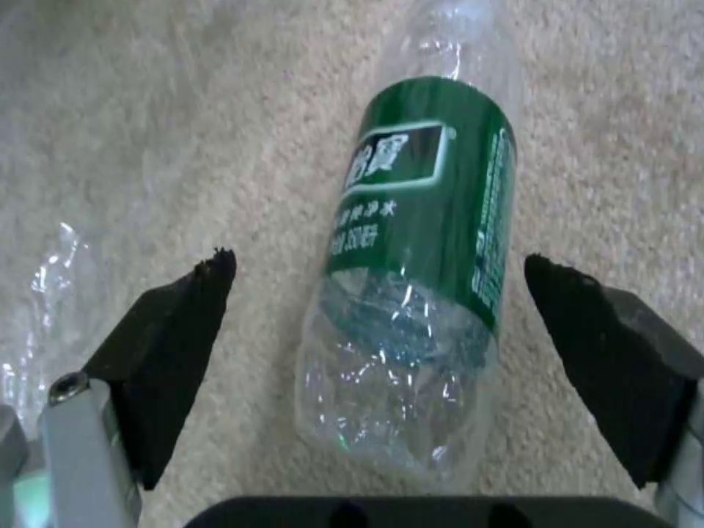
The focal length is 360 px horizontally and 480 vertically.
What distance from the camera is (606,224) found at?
161mm

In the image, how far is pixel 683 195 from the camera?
6.28 inches

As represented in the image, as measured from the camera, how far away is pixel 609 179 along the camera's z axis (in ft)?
0.55

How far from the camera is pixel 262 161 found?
197 millimetres

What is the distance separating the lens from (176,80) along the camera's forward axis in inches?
8.82

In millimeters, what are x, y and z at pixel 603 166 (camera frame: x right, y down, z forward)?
(119, -35, 169)

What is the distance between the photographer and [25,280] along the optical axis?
199 millimetres

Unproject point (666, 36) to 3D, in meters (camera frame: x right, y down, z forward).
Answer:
(0.159, -0.087, 0.182)

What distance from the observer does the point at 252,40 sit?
0.732 feet

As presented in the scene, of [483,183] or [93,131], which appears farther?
[93,131]

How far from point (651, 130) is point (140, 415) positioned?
0.22 meters

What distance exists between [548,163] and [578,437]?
0.09 metres

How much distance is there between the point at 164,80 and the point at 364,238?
18.2 cm

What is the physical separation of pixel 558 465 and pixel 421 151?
10.6cm

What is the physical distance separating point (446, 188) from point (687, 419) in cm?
7.1

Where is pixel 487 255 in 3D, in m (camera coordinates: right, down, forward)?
(0.044, -0.002, 0.116)

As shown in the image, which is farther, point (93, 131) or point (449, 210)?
point (93, 131)

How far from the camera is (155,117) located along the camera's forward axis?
0.22m

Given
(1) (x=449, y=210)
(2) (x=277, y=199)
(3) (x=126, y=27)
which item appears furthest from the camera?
(3) (x=126, y=27)

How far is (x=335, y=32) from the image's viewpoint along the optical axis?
0.21 meters

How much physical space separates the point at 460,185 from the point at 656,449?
0.07 m

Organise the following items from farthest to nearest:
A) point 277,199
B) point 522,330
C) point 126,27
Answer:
1. point 126,27
2. point 277,199
3. point 522,330

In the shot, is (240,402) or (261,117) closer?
(240,402)
